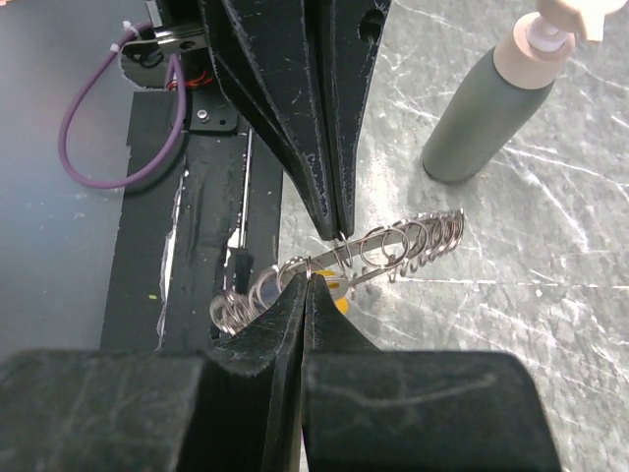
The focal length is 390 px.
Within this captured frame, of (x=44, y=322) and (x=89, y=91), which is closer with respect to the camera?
(x=44, y=322)

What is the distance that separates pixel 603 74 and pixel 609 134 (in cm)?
8.0

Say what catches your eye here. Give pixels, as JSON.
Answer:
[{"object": "keyring", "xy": [411, 239]}]

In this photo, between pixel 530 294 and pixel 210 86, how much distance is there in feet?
1.287

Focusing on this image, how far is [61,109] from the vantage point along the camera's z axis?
0.410 meters

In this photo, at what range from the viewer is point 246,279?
0.369 m

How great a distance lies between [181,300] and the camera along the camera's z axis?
14.09 inches

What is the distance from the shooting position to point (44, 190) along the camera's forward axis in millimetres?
384

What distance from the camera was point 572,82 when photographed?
443mm

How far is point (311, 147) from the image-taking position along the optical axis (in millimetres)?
122

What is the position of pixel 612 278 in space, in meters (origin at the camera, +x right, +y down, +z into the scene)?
(0.289, 0.044, 0.379)

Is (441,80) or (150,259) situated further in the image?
(441,80)

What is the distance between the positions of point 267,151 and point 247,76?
28.1 centimetres

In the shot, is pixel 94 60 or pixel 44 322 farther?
pixel 94 60

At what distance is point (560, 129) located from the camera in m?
0.425

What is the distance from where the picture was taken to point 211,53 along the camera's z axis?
0.137 metres

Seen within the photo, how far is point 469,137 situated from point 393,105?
0.435 feet

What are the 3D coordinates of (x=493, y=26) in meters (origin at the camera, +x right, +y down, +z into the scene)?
(0.208, -0.251, 0.462)
